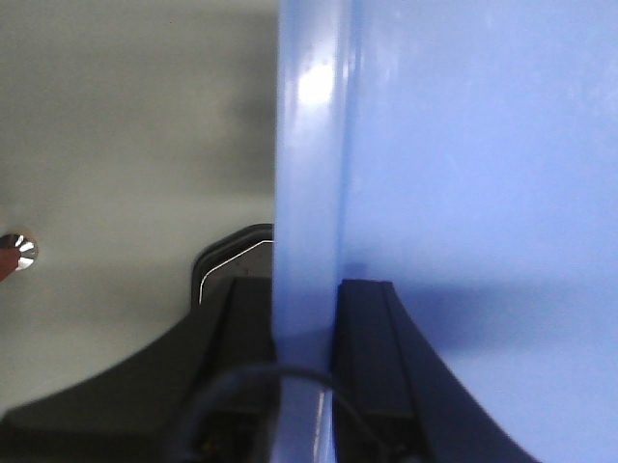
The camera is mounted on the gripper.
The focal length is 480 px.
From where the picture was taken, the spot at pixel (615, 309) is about 14 cm away.
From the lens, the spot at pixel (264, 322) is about 9 cm away.
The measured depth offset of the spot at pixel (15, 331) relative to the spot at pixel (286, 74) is 87 cm.
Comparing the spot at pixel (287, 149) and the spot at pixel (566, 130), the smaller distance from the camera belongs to the spot at pixel (287, 149).
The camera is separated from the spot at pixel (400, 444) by 7 cm.
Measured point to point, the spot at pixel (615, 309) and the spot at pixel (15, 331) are 107 cm apart.
